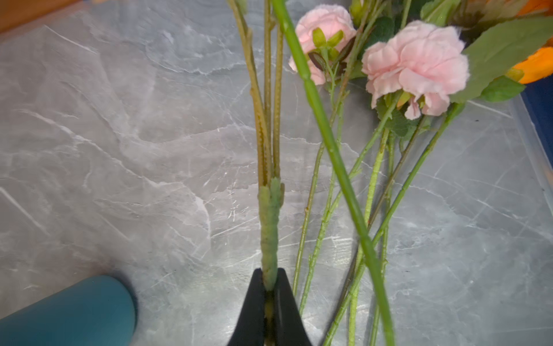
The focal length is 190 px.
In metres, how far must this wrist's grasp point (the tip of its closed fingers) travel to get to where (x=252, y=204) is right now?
0.150

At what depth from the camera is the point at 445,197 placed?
215 mm

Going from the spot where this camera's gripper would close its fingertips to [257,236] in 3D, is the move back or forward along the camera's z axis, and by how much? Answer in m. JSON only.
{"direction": "forward", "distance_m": 0.144}

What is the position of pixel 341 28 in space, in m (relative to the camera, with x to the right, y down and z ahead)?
(0.077, -0.139, 0.207)

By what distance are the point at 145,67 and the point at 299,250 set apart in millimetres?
322

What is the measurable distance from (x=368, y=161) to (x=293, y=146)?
3.57 inches

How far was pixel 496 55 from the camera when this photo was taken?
172 mm

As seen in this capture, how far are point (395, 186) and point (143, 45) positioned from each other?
0.391 m

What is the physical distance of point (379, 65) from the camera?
0.164 m

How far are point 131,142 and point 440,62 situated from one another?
351 mm

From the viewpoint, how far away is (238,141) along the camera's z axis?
25.4cm

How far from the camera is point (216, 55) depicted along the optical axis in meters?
0.272

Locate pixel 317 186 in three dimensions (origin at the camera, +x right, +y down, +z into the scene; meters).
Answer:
(0.058, 0.022, 0.234)

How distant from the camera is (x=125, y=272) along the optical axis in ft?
0.841

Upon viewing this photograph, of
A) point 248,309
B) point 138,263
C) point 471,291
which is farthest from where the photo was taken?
point 138,263

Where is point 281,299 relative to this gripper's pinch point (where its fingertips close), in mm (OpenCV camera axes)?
(6, -4, -22)

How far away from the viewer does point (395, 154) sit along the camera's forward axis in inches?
8.95

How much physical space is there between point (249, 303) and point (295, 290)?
17.9cm

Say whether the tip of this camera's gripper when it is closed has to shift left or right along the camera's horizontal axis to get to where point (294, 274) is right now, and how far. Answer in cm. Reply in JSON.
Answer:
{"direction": "right", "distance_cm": 3.0}

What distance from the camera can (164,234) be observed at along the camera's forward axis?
254mm

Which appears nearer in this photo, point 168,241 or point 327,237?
point 327,237

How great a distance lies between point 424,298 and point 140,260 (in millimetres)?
340

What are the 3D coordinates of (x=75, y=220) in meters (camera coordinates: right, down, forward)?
(-0.275, 0.070, 0.275)

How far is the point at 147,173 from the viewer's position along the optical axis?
26.7cm

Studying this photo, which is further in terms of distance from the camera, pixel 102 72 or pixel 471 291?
pixel 102 72

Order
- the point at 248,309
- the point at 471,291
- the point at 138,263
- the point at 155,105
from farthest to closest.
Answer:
the point at 155,105, the point at 138,263, the point at 471,291, the point at 248,309

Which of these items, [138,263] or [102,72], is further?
[102,72]
